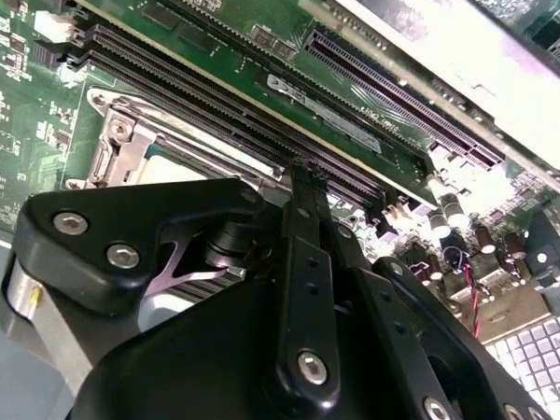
(1) Who is nearer to the camera, the point at column 440, row 129 or the point at column 217, row 166? Answer in JSON.
Solution: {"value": "point at column 440, row 129"}
(2) Can you estimate how far the point at column 217, row 166 is from the point at column 6, row 20? (Unit: cm) Answer in JSON.
Solution: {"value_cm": 9.3}
(3) how far away is the point at column 204, row 261 from the camera in this shot
(Unit: cm) Answer in JSON.
Solution: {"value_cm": 10.8}
(4) Is the camera more than 10 centimeters away from the point at column 453, row 101? Answer in JSON.
Solution: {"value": false}
(5) Not the pixel distance, the real one: how far is the point at column 453, row 101 from the point at column 204, row 261? (Unit: cm) Answer in JSON.
Solution: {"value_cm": 7.5}
(6) Compute the depth of the point at column 6, row 20 in camera coordinates. (Unit: cm) Answer in JSON.
Solution: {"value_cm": 13.0}
(7) Find the distance between the point at column 141, row 145 and the camera. (Unit: cm) Answer in JSON.
Solution: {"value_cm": 15.5}
(8) Roughly how far is the point at column 440, row 129 from the point at column 258, row 156 in the actual scene? (Unit: cm) Answer in JSON.
Solution: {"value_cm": 7.3}
